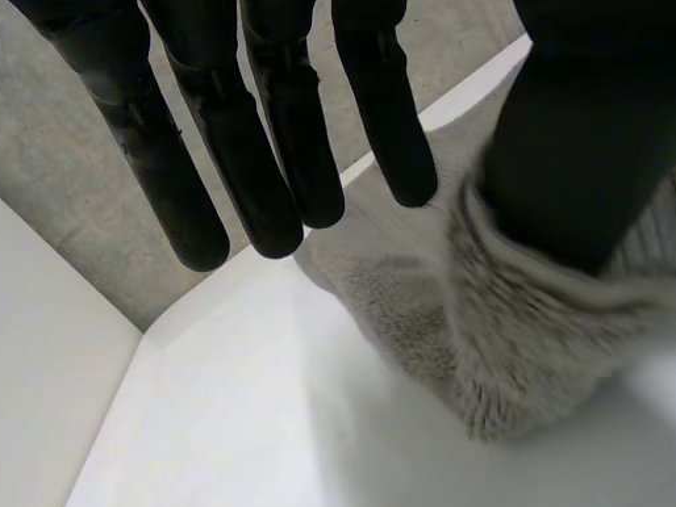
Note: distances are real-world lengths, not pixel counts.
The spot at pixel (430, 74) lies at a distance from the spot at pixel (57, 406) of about 51.8cm.
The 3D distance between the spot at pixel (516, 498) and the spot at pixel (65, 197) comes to 59.6cm.
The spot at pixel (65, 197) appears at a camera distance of 59.9cm.
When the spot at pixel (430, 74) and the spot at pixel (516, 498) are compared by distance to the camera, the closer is the spot at pixel (516, 498).
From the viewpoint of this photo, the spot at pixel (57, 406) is 43.0cm away.
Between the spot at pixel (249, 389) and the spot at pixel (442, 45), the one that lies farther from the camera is the spot at pixel (442, 45).
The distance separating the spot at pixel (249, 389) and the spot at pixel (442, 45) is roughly 47.9cm.
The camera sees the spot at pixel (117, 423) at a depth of 42.6cm.
